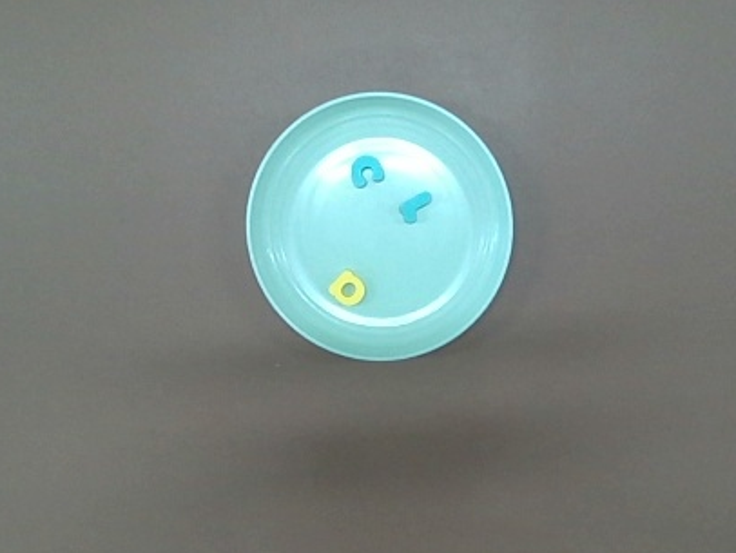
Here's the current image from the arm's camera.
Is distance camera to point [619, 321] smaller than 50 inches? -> Yes
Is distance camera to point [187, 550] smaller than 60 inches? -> Yes
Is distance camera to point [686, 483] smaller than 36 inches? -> Yes
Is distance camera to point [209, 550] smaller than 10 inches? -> No
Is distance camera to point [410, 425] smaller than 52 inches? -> Yes
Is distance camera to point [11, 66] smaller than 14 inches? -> No
